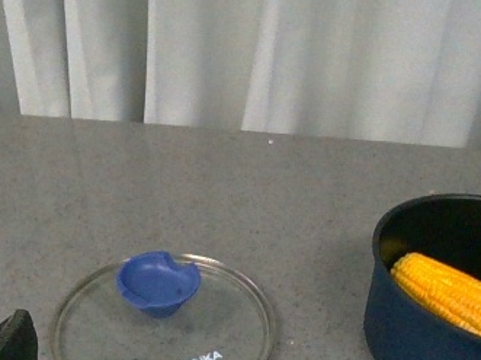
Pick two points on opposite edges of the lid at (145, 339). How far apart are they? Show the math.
Physical span ≈ 16.7 cm
Edges: (51, 351), (273, 323)
Apparent span = √((273 - 51)² + (351 - 323)²) = 224 px
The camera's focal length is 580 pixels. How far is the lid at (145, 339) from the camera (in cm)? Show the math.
Distance from the camera = focal length · physical span / apparent span = 580 · 16.7 / 224 = 43.2 cm
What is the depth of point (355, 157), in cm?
70.2
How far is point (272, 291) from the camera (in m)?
0.487
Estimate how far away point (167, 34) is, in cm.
69.4
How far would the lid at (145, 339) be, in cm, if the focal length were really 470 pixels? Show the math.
Distance from the camera = focal length · physical span / apparent span = 470 · 16.7 / 224 = 35.0 cm
